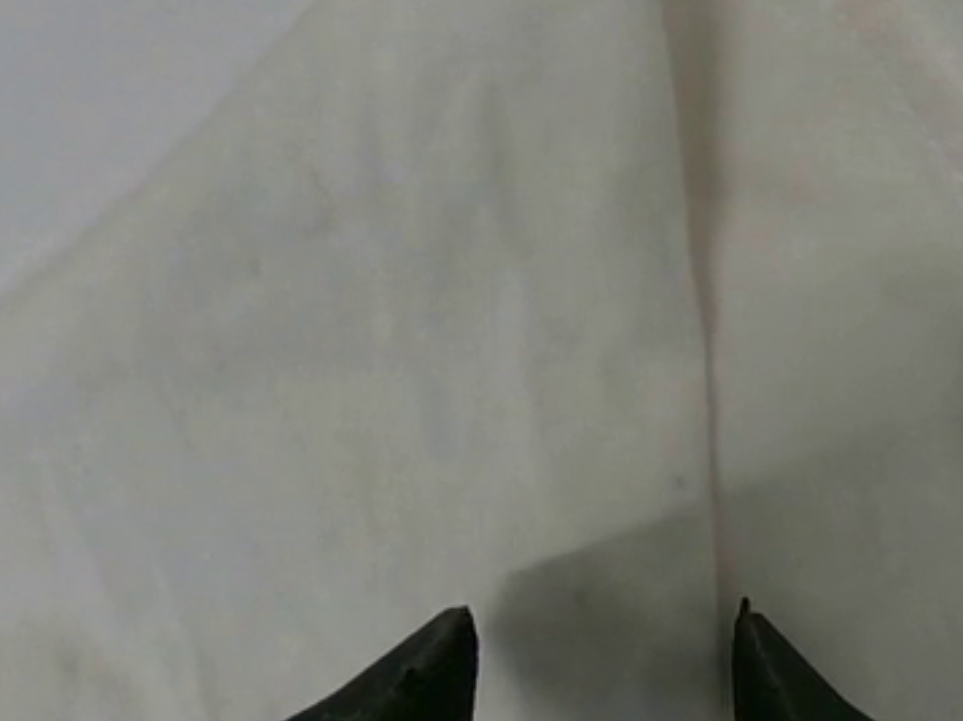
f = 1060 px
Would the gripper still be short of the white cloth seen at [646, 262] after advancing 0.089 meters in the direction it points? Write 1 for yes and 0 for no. 0
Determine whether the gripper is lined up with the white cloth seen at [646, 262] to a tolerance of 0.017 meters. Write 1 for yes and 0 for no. 0
